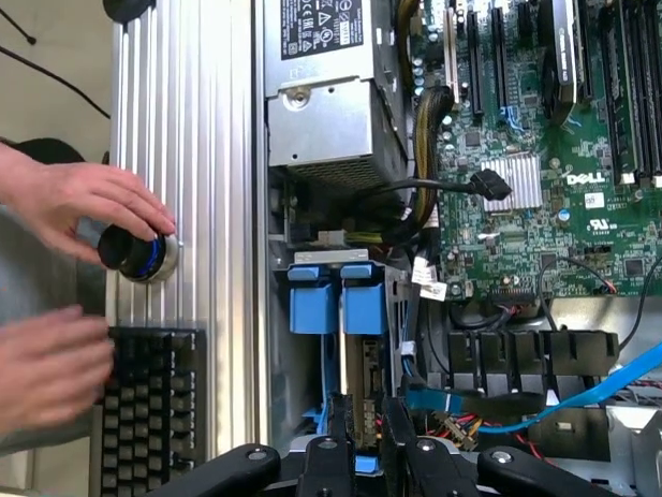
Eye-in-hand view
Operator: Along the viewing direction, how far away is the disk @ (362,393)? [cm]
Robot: 24 centimeters
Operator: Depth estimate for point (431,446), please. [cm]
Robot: 11 centimeters
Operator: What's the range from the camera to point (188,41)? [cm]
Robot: 49 centimeters
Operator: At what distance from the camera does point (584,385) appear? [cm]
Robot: 25 centimeters
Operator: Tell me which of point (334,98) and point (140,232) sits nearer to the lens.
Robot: point (334,98)
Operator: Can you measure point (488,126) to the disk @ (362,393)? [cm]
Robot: 25 centimeters
